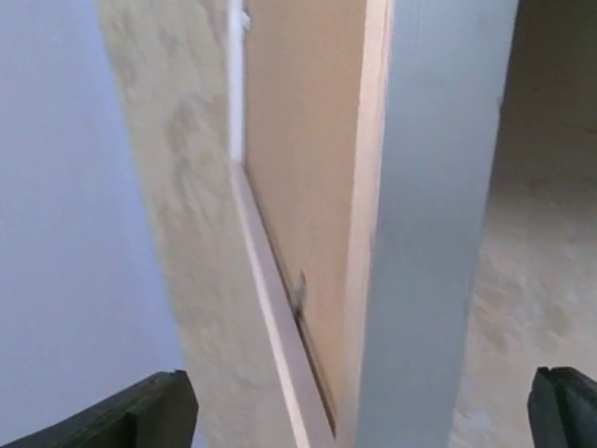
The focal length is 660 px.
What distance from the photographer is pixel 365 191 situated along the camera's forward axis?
0.11 m

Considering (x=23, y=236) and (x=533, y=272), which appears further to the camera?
(x=23, y=236)

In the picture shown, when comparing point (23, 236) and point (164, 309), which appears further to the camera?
point (164, 309)

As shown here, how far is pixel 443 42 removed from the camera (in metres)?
0.10

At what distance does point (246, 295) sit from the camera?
1.639 ft

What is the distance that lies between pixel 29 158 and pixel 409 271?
553 millimetres

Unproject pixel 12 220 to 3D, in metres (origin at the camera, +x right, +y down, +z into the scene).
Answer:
(-0.234, -0.001, 0.589)

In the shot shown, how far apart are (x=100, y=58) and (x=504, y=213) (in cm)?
44.9

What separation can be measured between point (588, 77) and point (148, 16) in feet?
1.24

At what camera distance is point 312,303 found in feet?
0.72

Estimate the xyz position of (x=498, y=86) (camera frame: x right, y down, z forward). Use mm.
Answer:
(31, -21, 100)

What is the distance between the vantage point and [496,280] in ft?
1.00

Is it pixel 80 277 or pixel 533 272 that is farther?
pixel 80 277

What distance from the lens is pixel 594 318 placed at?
265 millimetres

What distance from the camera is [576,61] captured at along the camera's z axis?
253 mm

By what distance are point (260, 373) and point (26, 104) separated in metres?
0.31

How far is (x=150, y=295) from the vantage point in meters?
0.65

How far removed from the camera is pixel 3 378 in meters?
0.57

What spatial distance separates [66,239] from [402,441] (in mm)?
538

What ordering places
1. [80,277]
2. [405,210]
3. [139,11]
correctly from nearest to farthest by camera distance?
[405,210] → [139,11] → [80,277]

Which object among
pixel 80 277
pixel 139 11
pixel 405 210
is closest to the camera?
pixel 405 210

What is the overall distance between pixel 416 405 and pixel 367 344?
0.055ft

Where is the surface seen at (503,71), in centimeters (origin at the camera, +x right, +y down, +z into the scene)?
(3.2, -2.4, 10.0)
